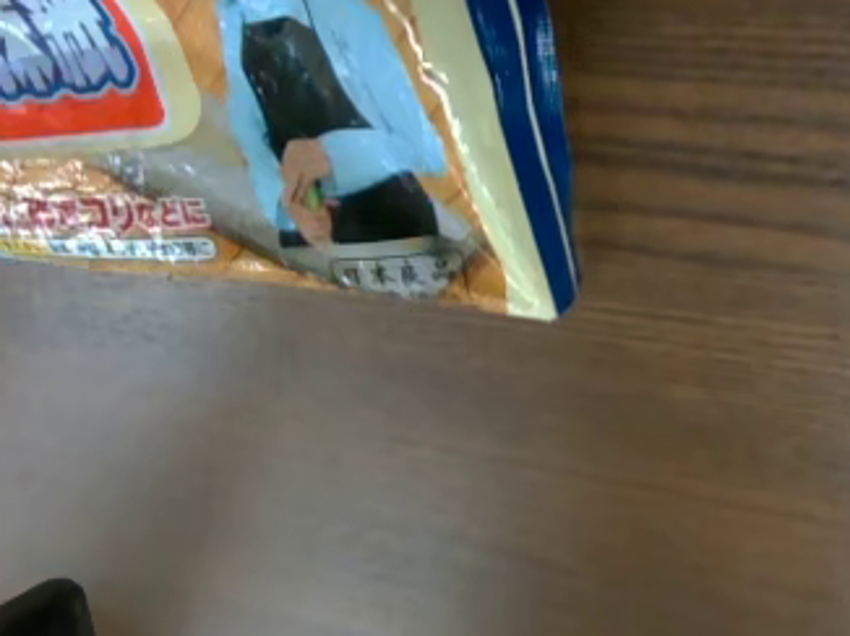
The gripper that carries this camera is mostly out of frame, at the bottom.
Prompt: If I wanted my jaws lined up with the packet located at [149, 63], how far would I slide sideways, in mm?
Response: 60 left

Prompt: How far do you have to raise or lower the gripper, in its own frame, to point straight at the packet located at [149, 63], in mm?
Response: 51 up

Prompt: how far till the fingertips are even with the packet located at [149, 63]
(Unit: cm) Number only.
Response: 7.8

